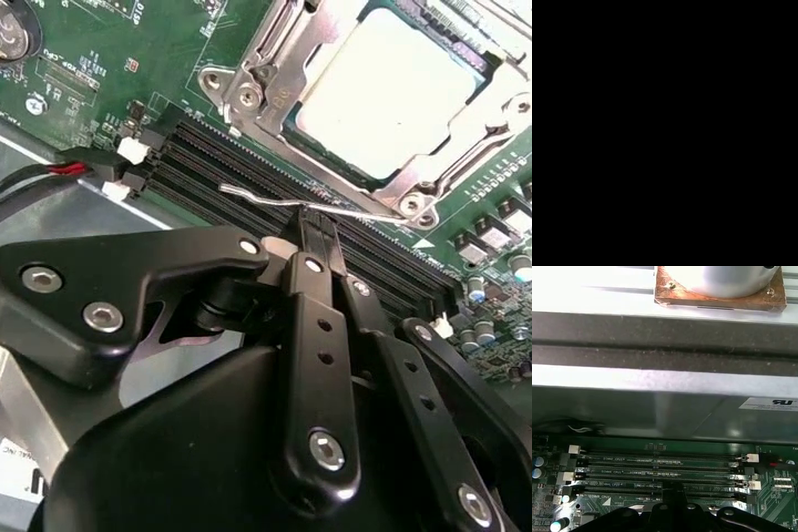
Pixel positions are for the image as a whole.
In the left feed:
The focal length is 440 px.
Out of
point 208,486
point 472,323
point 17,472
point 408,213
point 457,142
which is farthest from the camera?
point 472,323

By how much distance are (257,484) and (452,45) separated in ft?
0.40

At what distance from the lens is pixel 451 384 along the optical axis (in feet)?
0.34

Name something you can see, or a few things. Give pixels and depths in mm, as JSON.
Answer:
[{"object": "silver cpu cover", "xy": [269, 69], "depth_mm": 134}, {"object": "thin silver locking lever", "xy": [249, 194], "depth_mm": 170}]

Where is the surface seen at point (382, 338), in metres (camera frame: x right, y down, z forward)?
(0.027, 0.017, 0.101)

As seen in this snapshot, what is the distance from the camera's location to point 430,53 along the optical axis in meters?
0.12

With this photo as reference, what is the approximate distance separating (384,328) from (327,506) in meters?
0.06

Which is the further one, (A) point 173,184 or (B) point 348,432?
(A) point 173,184

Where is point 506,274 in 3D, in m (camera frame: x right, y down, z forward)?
(0.101, 0.003, 0.182)

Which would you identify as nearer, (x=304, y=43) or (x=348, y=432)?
(x=348, y=432)

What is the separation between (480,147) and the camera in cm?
13.9

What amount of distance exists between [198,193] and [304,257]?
0.07 meters

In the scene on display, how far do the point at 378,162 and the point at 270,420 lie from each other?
0.336ft

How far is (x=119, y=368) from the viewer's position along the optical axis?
72 mm

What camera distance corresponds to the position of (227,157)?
0.528 feet

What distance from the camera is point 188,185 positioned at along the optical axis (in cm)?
17.2

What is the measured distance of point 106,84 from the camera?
0.15 m

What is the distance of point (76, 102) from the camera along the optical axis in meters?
0.16
